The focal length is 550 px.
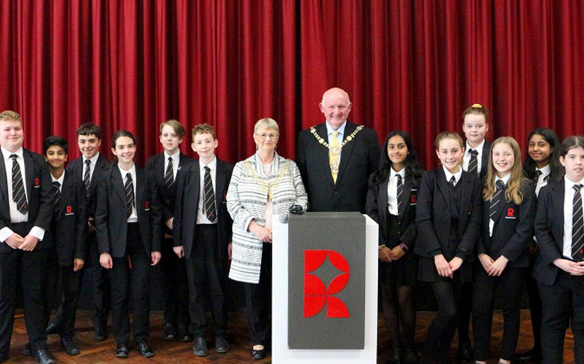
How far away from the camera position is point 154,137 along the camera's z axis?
176 inches

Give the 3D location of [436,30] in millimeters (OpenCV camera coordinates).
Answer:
(1148, -1208, 4438)

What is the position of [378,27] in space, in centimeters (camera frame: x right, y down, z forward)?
(68, -121, 435)

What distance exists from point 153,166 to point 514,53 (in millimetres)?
2903

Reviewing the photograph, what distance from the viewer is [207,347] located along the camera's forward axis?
347 cm

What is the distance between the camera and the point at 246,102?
4406 mm

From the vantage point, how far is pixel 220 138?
439cm

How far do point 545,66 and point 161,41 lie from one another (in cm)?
304

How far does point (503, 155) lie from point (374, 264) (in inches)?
34.5

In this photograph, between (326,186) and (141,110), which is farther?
(141,110)

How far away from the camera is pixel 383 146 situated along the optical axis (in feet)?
10.5

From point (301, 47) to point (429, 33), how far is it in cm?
100

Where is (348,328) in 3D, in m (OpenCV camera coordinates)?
(0.27, 0.72, 2.70)

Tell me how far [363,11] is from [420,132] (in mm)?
1071

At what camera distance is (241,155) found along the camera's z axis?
4454 millimetres

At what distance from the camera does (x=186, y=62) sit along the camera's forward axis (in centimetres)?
439

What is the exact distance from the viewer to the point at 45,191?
3.16 m

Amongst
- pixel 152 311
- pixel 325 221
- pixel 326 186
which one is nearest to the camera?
pixel 325 221

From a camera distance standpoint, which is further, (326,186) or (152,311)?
(152,311)

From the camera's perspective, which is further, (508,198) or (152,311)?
(152,311)

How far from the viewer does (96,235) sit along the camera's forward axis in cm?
354

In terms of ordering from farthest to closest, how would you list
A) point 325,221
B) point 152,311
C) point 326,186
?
1. point 152,311
2. point 326,186
3. point 325,221

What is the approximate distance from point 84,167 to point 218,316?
1.38 metres
